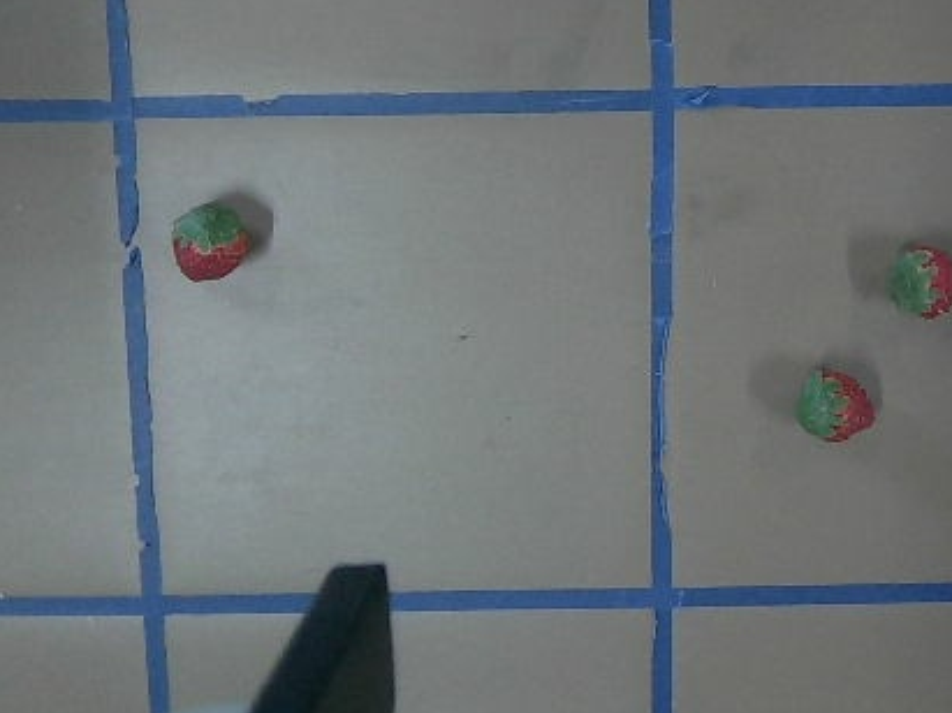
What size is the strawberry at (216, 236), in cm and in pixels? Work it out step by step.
Actual size ≈ 3.1 cm
Opposite edges: (176, 262), (239, 223)
Size in the image = √((239 − 176)² + (262 − 223)²) = 74 px
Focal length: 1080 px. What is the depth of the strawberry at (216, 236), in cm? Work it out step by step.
Distance = focal length × actual size ÷ size in the image = 1080 × 3.1 ÷ 74 = 45.2 cm
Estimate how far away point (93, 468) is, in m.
0.508
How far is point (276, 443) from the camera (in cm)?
50.8
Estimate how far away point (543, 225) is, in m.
0.497
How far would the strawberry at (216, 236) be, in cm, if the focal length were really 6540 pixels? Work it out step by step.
Distance = focal length × actual size ÷ size in the image = 6540 × 3.1 ÷ 74 = 274.0 cm
